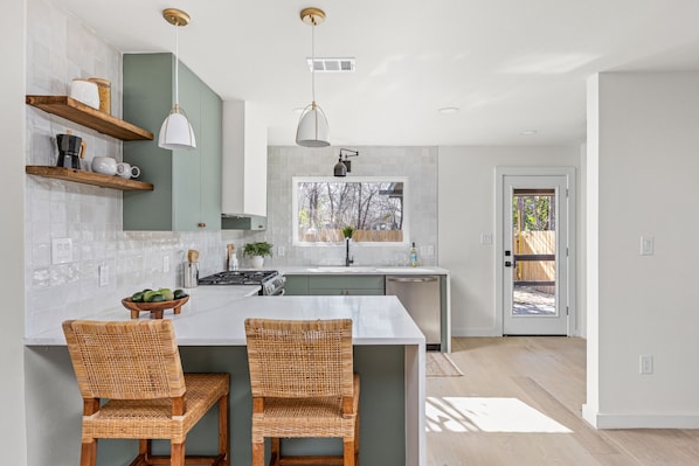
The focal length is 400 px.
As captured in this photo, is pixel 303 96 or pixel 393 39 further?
pixel 303 96

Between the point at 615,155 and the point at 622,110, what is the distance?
0.31 meters

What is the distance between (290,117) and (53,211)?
7.28 ft

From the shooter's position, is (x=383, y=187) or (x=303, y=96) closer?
(x=303, y=96)

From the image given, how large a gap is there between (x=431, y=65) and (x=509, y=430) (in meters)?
2.40

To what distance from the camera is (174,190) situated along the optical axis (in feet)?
7.56

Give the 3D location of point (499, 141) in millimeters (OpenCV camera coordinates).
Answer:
(1753, -1065, 4696)

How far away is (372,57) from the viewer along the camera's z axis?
7.68 feet

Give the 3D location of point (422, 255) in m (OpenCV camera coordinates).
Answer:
(0.89, 0.27, 4.93)

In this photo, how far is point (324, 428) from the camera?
149cm

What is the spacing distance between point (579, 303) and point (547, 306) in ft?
1.21

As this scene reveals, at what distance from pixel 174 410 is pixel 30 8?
1.72m

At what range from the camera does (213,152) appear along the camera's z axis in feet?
9.95

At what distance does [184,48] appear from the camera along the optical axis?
223 cm

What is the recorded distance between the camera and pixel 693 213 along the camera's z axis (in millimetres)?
2661

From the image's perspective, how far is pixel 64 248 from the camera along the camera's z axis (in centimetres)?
182

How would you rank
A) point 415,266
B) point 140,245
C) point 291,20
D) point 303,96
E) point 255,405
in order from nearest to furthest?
point 255,405
point 291,20
point 140,245
point 303,96
point 415,266

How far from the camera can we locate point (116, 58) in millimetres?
2223

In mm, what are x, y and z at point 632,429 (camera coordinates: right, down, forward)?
(1858, 1286, 2661)

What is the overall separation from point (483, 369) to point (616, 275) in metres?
1.60

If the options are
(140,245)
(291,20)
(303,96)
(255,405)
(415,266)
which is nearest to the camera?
(255,405)

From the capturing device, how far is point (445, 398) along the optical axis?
315cm

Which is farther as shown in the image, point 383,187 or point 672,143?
point 383,187
